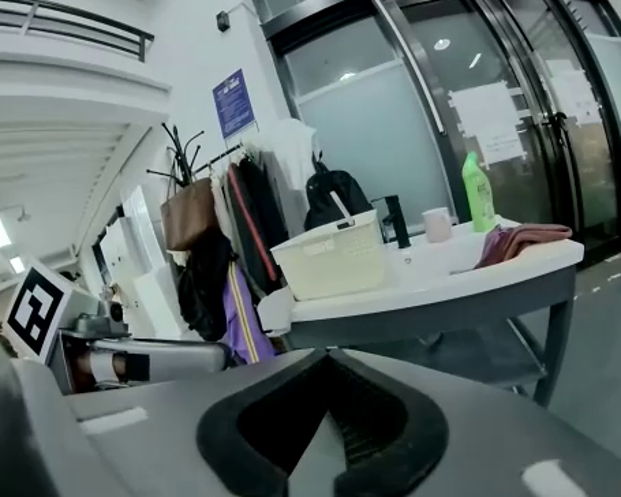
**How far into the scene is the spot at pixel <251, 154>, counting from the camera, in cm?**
roughly 108.0 centimetres

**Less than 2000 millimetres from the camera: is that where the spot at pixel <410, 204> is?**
yes

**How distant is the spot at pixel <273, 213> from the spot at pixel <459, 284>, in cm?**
roughly 90.1 centimetres

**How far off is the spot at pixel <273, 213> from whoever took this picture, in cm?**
roughly 105.0 centimetres

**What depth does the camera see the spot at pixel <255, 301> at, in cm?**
roughly 104.3 centimetres

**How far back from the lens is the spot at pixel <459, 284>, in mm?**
roughly 311 millimetres

